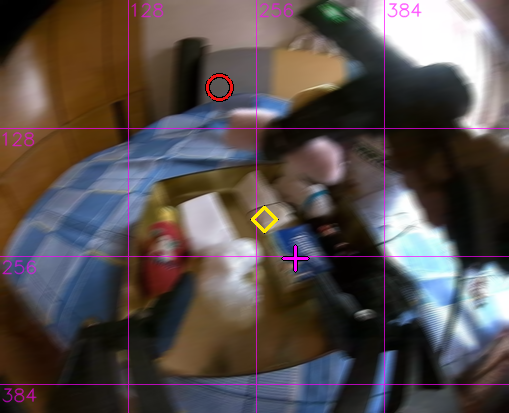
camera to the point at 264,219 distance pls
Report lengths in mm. 249mm
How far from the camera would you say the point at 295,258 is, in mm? 203mm
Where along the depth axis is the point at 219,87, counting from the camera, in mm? 814mm
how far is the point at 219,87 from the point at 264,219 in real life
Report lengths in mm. 904mm
